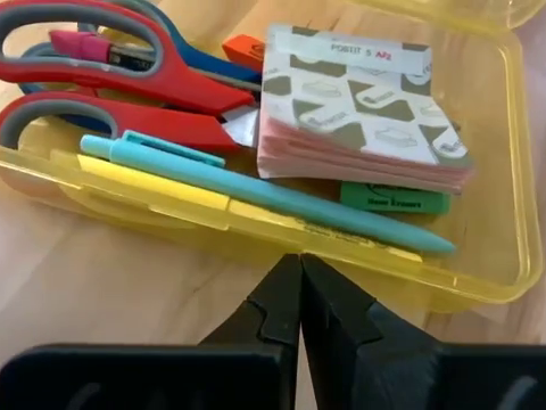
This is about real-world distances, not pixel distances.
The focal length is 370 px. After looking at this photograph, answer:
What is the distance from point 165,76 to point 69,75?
0.035 metres

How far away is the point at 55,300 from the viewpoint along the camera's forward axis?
0.124 m

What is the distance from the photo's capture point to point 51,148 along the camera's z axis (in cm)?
15.2

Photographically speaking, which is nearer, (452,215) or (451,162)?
(451,162)

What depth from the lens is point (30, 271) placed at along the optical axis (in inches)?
5.03

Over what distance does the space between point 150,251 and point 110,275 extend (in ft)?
0.052

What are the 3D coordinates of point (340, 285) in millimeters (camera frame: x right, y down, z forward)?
(15, 18, 82)

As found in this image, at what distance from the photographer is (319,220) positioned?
0.133 m

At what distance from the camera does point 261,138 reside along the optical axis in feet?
0.429

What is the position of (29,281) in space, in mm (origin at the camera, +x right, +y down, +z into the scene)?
(-85, 27, 126)

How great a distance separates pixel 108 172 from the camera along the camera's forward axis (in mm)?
131

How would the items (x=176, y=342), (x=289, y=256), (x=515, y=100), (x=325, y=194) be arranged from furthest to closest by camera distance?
(x=515, y=100), (x=325, y=194), (x=176, y=342), (x=289, y=256)

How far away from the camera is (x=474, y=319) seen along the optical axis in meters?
0.137

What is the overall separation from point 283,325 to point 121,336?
81 mm

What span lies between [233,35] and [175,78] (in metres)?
0.060

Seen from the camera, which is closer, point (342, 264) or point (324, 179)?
point (342, 264)

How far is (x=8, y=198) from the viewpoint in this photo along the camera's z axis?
13.9cm

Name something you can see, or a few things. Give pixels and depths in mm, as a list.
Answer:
- green eraser (395,199): 141 mm
- yellow case (246,228): 125 mm
- teal pen (281,199): 132 mm
